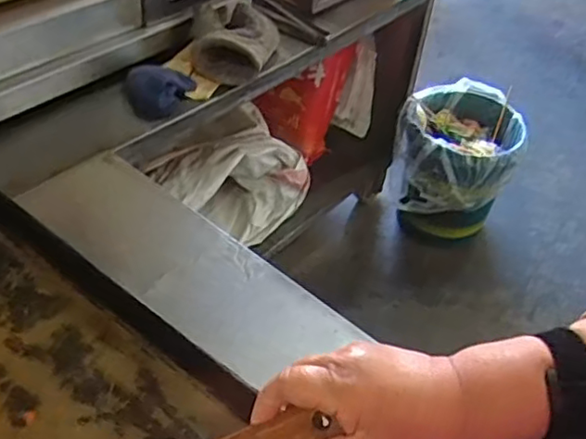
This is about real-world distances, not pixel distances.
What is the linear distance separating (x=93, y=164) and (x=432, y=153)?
0.964 m

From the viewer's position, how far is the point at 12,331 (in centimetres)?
65.9

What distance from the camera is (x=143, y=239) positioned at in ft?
2.565

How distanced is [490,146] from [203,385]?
125.8cm

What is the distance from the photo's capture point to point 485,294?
168.4 centimetres

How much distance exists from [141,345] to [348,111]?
4.291 feet

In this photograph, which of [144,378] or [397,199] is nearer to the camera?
[144,378]

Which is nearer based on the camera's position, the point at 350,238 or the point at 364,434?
the point at 364,434

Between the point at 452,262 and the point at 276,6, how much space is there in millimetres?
938

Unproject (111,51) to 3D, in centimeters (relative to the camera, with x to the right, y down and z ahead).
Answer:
(-31.2, -28.9, 107.1)

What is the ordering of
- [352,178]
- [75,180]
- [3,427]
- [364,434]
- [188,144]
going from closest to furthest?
[364,434] → [3,427] → [75,180] → [188,144] → [352,178]

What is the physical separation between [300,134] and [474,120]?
51.8 centimetres

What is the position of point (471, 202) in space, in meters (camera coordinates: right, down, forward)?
(0.472, -0.045, 1.647)

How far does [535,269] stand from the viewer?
178.6 cm

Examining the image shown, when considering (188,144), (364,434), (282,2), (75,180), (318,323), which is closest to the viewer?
(364,434)

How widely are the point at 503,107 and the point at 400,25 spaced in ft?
1.329

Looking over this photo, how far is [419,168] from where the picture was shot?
1596 mm

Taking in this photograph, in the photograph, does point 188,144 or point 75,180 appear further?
point 188,144

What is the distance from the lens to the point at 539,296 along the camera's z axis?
1.686 metres

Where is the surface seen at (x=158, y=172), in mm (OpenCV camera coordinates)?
(-284, -99, 1314)

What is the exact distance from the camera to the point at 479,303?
165.6 centimetres

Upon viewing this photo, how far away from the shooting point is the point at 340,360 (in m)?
0.371

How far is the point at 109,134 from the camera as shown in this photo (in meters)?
1.016
